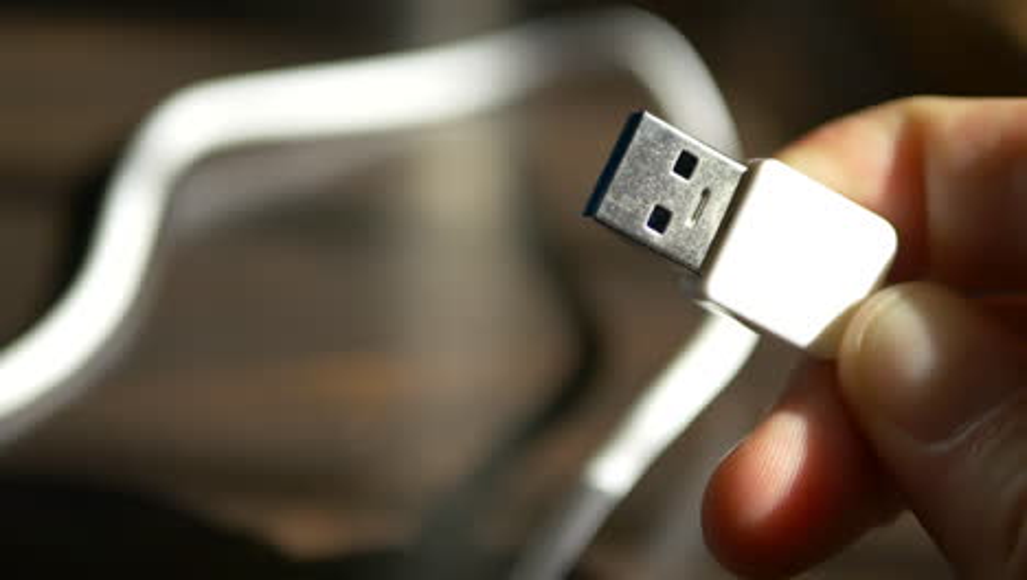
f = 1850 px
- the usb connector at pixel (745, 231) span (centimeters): 3.0
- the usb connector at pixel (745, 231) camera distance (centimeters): 19.1
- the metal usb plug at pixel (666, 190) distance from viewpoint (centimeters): 19.1
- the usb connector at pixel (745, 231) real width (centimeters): 1.6
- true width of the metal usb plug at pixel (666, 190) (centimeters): 1.2
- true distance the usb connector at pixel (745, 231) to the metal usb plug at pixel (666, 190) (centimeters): 0.9
